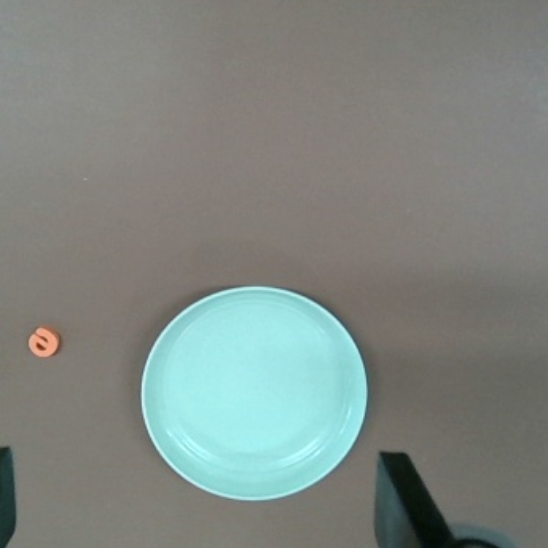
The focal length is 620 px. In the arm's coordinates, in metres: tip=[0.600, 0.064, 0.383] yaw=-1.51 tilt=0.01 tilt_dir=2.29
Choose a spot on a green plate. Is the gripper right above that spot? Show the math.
Green plate: at (254, 394)
Spot straight below the gripper: (228, 255)
Offset right in the image ≈ 0.021 m
Offset up in the image ≈ -0.128 m
Image right, in the arm's axes = (cos(yaw), sin(yaw)) = (cos(-1.51), sin(-1.51)) = (0.061, -0.998)
Image up, in the arm's axes = (-sin(yaw), cos(yaw)) = (0.998, 0.061)
Move = offset right * image right + offset up * image up = 0.021 * (0.061, -0.998) + (-0.128) * (0.998, 0.061) = (-0.126, -0.029) m
New position = tip + move = (0.600, 0.064) + (-0.126, -0.029) = (0.474, 0.035) m
Length of the move = sqrt((-0.126)^2 + (-0.029)^2) = 0.129 m
Lined up (within 0.02 m)? 0.129 >= 0.02, so no
